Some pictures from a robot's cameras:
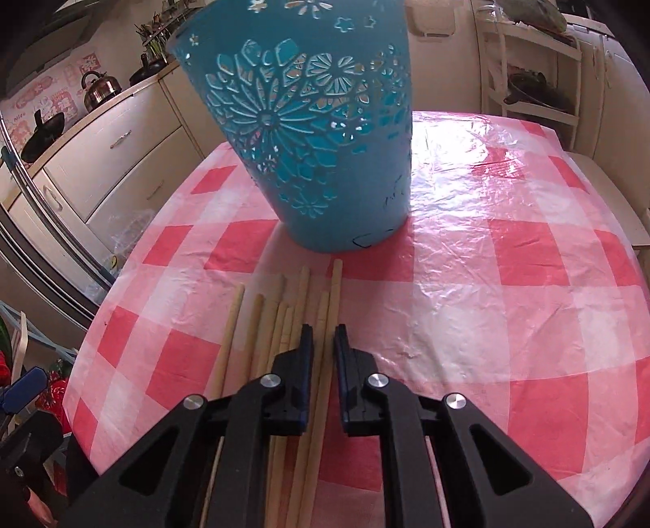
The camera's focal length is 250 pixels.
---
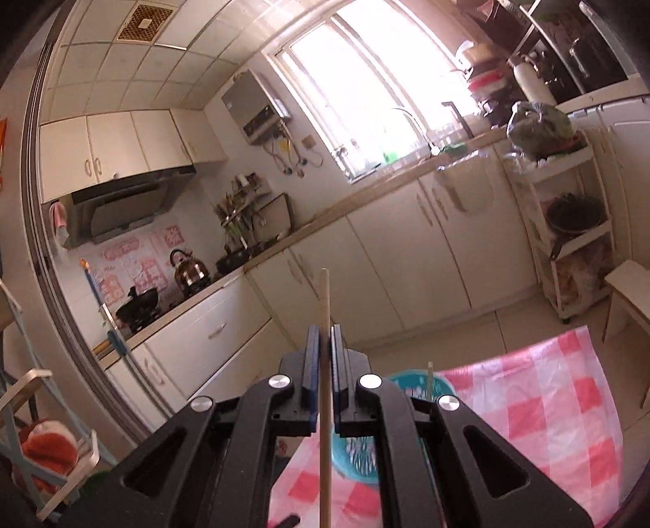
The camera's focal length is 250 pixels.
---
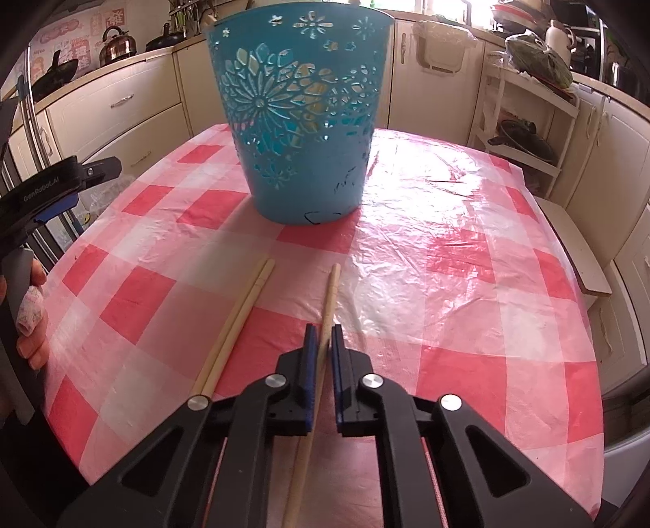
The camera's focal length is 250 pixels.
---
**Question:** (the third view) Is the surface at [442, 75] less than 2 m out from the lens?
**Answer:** Yes.

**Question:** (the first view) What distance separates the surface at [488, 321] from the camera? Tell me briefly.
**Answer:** Around 0.11 m.

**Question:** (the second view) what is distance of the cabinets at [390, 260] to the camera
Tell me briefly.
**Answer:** About 1.13 m from the camera.

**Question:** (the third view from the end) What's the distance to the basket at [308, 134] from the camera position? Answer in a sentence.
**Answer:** The camera is 0.09 m from the basket at [308, 134].

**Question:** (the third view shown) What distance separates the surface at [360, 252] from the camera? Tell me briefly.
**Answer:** 0.17 m from the camera.

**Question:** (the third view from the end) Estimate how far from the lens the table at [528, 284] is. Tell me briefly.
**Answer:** 0.11 m, roughly.

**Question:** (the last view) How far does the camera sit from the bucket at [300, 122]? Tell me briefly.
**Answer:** Depth: 0.12 m.

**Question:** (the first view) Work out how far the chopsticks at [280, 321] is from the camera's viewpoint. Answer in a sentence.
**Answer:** The chopsticks at [280, 321] sit about 0.15 m away.

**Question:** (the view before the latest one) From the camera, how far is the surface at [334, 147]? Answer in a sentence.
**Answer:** That's 1.56 m.

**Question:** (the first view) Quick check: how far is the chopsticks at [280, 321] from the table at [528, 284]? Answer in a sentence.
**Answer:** My estimate is 0.15 m.

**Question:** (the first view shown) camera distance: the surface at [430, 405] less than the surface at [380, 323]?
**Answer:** Yes.

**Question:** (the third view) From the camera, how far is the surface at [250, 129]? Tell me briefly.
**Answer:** Maybe 0.13 m.

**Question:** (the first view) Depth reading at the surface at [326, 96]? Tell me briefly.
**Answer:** Somewhere near 0.08 m.

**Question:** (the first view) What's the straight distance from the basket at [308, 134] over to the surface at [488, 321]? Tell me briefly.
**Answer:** approx 0.13 m

